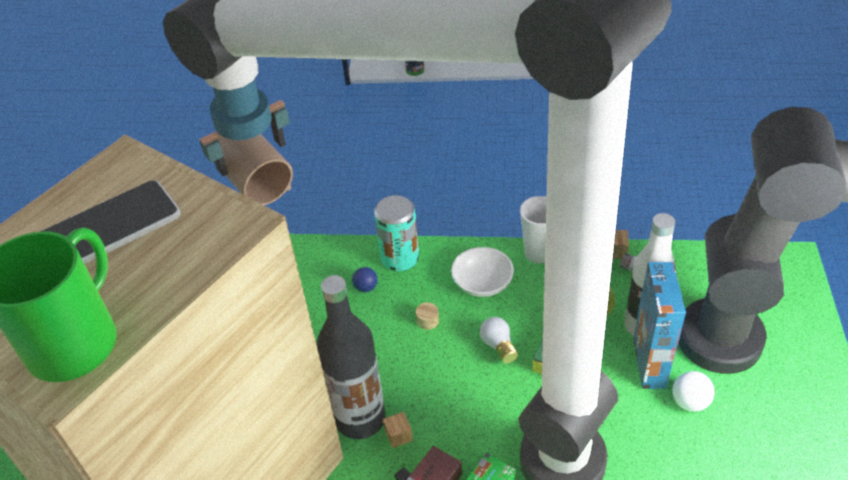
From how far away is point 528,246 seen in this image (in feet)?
4.797

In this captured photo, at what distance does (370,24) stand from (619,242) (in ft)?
2.462

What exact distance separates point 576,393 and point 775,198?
33.8cm

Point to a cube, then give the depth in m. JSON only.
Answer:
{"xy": [398, 430], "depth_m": 1.242}

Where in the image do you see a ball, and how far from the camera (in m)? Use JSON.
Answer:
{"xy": [693, 391], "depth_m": 1.235}

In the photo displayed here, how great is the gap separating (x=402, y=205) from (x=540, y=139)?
1308mm

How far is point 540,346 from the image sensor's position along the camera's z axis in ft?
4.339

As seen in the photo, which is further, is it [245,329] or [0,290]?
[245,329]

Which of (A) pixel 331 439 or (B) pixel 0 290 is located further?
(A) pixel 331 439

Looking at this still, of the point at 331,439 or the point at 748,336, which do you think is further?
the point at 748,336

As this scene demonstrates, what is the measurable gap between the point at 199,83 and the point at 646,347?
211.5cm

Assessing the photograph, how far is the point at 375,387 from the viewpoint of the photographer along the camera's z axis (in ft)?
3.970

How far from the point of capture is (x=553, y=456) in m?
1.125

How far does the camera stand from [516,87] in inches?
111.60

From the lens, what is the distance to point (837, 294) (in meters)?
2.180

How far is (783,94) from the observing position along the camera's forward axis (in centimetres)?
273.2

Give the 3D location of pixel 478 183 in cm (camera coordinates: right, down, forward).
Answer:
(15.7, -16.3, 253.3)

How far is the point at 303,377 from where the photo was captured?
41.86 inches

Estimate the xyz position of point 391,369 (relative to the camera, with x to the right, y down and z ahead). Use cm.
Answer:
(-5.0, 20.0, 135.3)
